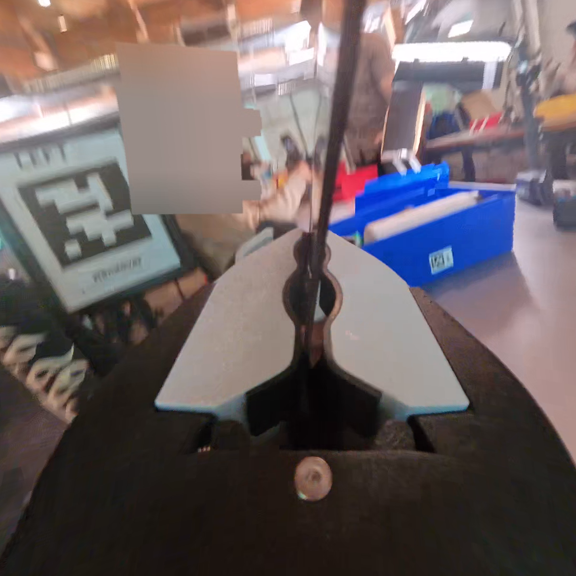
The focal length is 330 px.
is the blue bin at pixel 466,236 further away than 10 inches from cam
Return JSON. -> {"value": true}
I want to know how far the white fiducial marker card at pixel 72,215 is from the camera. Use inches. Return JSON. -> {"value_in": 22.5}
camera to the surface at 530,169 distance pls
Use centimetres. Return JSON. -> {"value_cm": 81.5}
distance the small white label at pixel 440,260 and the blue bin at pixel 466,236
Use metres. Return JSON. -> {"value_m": 0.054}
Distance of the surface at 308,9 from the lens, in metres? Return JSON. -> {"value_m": 4.232}
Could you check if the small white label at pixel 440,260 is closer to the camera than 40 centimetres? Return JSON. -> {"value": false}
